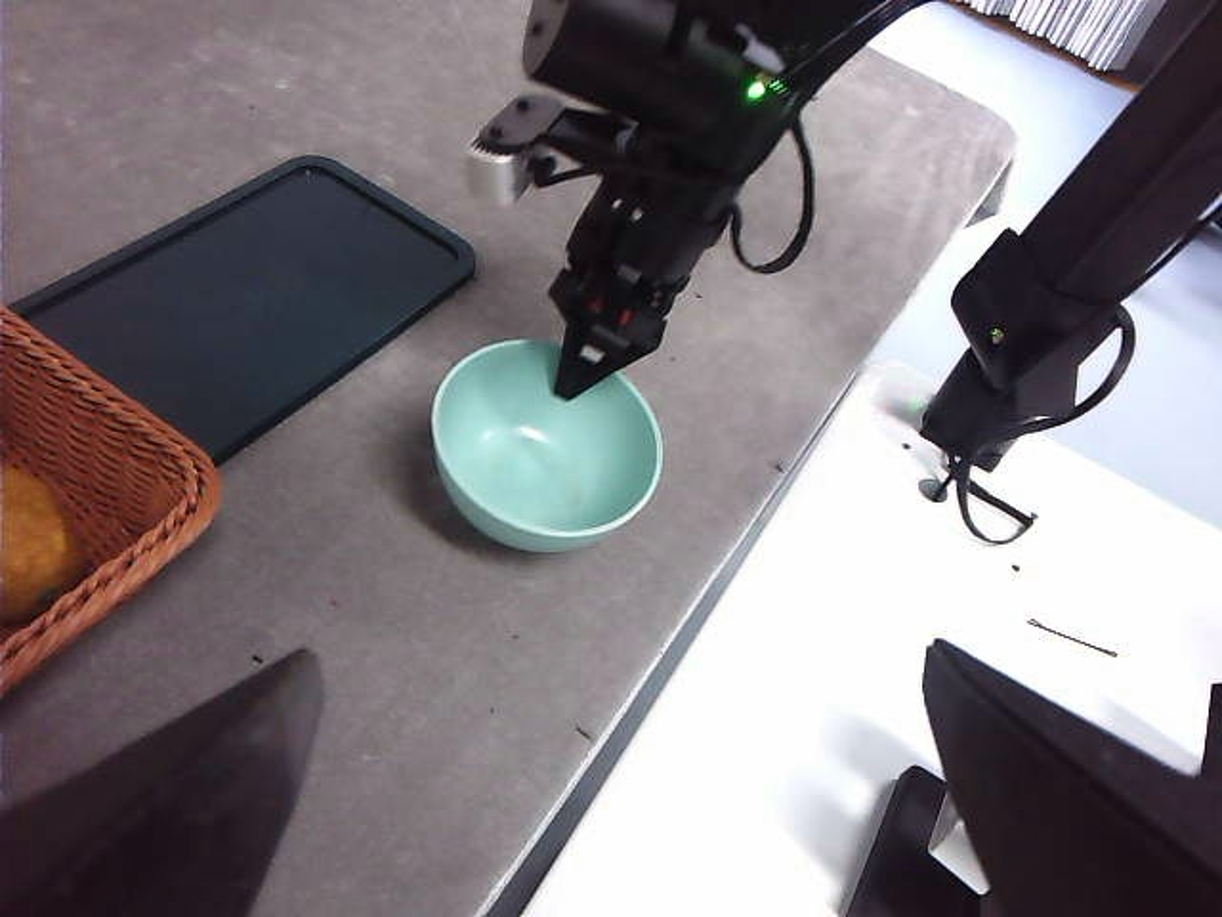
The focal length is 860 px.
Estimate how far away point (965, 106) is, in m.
0.925
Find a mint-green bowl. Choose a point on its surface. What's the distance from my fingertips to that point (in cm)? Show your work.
Where the fingertips would meet: pixel (632, 668), depth ≈ 12.3 cm
Mint-green bowl: pixel (541, 469), depth ≈ 50.5 cm
Ahead = object depth - fingertip depth = 50.5 - 12.3 = 38.2 cm
Right of the fingertips ≈ -5.0 cm
Down from the fingertips ≈ -2.4 cm
Distance = sqrt(ahead^2 + right^2 + down^2) = sqrt(38.2^2 + (-5.0)^2 + (-2.4)^2) = 38.6 cm
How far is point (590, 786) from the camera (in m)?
0.410
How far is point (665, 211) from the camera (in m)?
0.415
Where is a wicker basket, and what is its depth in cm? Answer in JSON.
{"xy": [138, 488], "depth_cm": 41.4}
